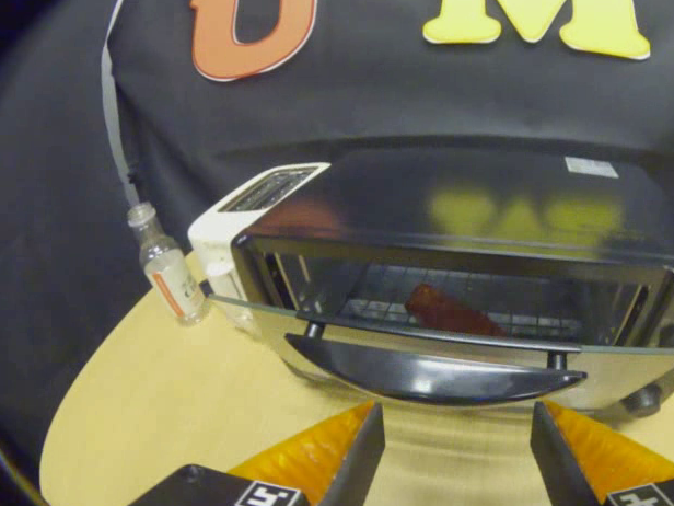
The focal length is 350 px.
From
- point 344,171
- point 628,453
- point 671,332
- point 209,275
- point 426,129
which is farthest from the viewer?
point 426,129

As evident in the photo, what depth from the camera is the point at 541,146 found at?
17.12 inches

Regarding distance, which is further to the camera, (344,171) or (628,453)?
(344,171)

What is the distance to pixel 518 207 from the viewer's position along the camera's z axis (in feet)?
0.67

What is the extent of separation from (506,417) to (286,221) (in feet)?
0.85

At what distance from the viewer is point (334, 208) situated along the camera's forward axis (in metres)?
0.25

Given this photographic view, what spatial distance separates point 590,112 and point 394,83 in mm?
302

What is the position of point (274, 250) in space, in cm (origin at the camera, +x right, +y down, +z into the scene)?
(-4.4, -0.2, 23.8)

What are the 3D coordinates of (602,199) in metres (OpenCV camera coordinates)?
(0.184, -0.048, 0.196)

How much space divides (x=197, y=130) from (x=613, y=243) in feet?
2.35

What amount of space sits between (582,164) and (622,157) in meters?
0.23

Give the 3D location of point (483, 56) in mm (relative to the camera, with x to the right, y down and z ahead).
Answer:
(181, -340, 412)

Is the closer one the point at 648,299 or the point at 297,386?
the point at 648,299

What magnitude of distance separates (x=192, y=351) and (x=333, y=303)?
0.796 feet

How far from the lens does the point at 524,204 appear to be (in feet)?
0.68

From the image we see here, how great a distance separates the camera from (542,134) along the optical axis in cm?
42.7

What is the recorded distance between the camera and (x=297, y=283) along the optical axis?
11.11 inches

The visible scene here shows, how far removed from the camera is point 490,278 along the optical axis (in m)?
0.37

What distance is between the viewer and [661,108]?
31.5 cm

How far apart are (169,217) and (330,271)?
56.9cm

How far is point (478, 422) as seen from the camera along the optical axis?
0.26 meters

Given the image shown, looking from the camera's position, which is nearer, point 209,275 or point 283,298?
point 283,298

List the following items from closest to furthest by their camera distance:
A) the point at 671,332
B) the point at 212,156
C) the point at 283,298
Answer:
the point at 671,332
the point at 283,298
the point at 212,156
